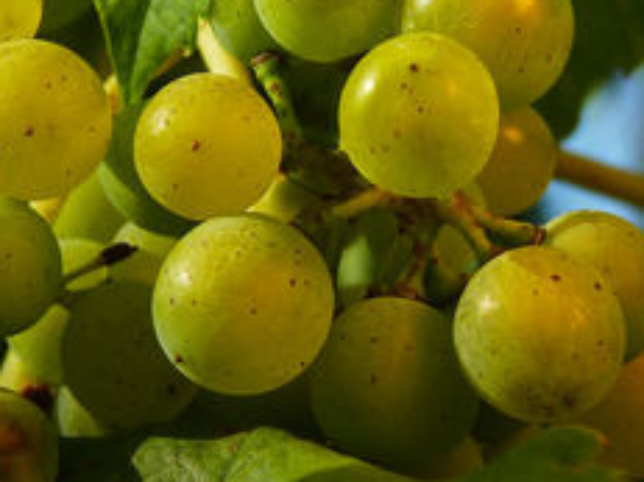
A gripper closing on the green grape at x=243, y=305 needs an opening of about 1.5 cm.
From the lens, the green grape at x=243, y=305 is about 19.8 cm away.
